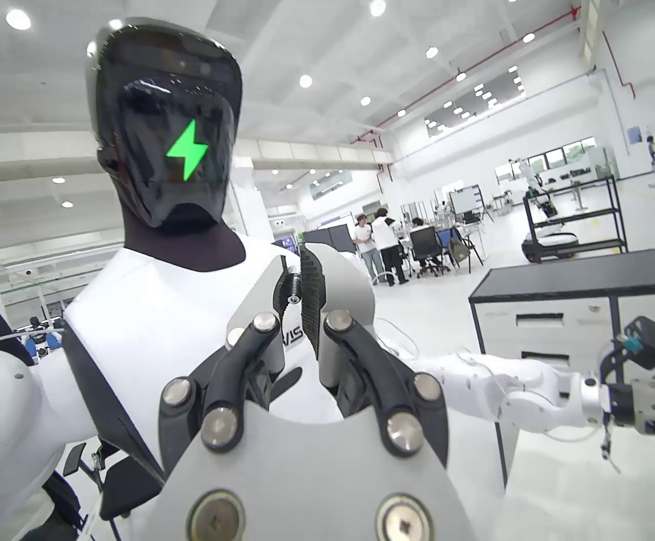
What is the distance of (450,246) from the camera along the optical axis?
3.964 meters

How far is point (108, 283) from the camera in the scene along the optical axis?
0.249m

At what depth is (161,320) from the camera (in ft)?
0.746

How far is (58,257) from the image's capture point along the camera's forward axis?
4.514 metres

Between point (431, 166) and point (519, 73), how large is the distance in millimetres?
2743

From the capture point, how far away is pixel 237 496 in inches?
1.84

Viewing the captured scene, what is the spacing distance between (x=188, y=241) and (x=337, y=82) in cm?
594.2

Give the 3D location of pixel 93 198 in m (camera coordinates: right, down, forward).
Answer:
(-4.526, -1.293, 4.945)

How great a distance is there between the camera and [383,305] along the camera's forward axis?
3786mm

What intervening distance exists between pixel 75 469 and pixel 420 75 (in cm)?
754.5

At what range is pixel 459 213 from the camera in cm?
488.6

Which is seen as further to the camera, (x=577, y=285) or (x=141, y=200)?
(x=577, y=285)

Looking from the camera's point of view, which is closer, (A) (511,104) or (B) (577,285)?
(B) (577,285)

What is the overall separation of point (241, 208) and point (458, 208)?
14.300 ft

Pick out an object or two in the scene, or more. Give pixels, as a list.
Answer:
- small dark screw [293,288]

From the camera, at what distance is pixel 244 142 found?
17.675ft

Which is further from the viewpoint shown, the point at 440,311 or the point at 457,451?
the point at 440,311

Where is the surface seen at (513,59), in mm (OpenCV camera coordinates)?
(4460, -4488, 4919)
